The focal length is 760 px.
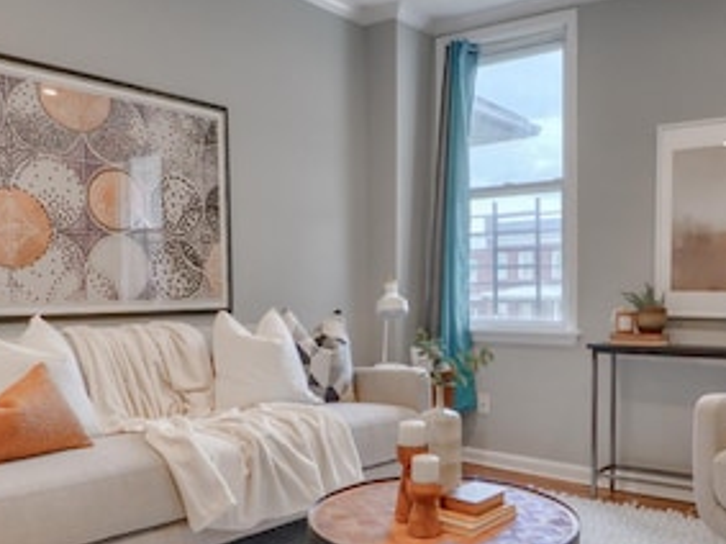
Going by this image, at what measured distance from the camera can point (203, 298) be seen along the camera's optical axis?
142 inches

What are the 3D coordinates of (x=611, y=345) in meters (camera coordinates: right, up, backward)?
(1.22, -0.36, -3.62)

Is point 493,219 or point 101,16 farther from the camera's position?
point 493,219

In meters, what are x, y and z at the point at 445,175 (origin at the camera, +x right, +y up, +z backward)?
(0.49, 0.56, -4.40)

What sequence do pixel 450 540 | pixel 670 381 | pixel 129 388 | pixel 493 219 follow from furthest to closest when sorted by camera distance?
pixel 493 219 → pixel 670 381 → pixel 129 388 → pixel 450 540

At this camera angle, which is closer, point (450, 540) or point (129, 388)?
point (450, 540)

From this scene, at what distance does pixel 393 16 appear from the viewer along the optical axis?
14.4 feet

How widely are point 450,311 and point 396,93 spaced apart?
1.31 metres

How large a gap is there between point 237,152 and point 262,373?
1.19 meters

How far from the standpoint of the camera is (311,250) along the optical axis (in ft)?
13.7

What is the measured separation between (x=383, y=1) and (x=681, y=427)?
2834mm

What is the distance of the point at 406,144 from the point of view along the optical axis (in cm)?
451

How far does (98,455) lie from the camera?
2363mm

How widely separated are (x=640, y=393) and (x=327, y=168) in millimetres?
2085

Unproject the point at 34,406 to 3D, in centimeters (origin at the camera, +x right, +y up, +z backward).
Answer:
(-99, -41, -239)

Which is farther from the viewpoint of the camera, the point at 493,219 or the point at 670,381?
the point at 493,219

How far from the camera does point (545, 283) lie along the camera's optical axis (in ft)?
13.9

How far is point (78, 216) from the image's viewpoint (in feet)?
10.3

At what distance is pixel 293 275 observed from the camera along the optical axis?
4067mm

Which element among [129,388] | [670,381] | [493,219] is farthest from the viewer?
[493,219]

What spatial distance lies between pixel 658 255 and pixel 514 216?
88 cm

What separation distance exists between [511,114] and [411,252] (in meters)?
1.01

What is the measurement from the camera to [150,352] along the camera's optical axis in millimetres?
3151
